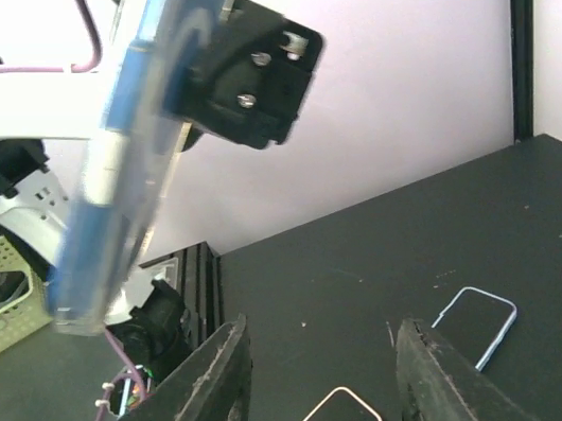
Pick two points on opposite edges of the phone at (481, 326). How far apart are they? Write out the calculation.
Actual size ≈ 8.0 cm
Endpoints: (447, 304), (501, 340)
Size in the image = √((501 − 447)² + (340 − 304)²) = 65 px
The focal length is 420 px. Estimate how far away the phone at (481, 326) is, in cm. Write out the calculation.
Distance from the camera = focal length × actual size / size in the image = 420 × 8.0 / 65 = 51.7 cm
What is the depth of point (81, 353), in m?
0.692
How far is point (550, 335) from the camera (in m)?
0.492
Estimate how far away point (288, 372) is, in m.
0.553
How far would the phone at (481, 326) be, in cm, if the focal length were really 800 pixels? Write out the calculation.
Distance from the camera = focal length × actual size / size in the image = 800 × 8.0 / 65 = 98.5 cm
